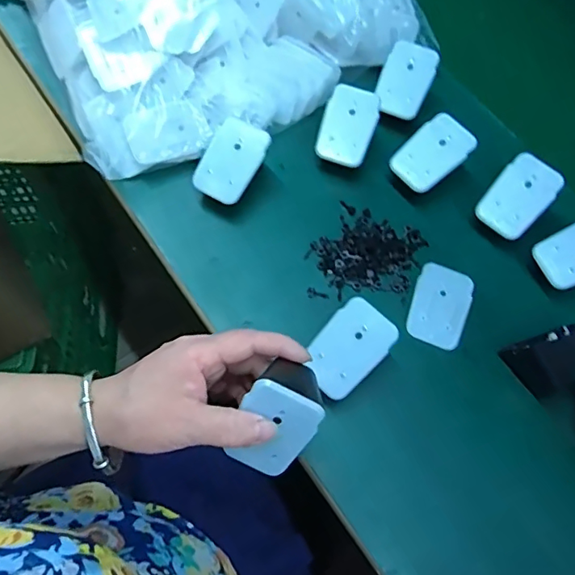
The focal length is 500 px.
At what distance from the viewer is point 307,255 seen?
1.404 feet

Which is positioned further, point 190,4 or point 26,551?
point 190,4

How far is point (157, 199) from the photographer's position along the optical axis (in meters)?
0.441

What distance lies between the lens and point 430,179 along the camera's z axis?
43.6 centimetres

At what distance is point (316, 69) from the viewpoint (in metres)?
0.469

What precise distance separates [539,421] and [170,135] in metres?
0.377

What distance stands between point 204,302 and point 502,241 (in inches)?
10.23

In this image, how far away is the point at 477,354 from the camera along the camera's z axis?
15.78 inches

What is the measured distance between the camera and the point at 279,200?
45.0cm

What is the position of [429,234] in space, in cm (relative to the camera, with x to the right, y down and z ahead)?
(12.4, -4.6, 43.9)

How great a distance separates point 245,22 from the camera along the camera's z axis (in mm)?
472

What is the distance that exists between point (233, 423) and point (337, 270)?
18.3 cm

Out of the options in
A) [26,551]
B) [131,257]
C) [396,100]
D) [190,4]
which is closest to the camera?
[26,551]

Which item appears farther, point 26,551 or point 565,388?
point 565,388

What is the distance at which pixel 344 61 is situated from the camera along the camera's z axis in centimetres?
48.6

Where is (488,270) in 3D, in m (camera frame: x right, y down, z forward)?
(0.171, -0.014, 0.428)

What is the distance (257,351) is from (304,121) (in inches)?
10.29

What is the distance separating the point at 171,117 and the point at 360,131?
16.5 cm

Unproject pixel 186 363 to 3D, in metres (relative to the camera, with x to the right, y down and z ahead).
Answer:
(-0.059, 0.045, 0.294)

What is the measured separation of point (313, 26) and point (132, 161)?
211mm

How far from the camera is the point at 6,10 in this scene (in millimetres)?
509

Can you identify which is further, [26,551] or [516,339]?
[516,339]

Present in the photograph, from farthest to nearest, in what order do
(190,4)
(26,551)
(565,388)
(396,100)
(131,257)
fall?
(131,257) → (396,100) → (190,4) → (565,388) → (26,551)
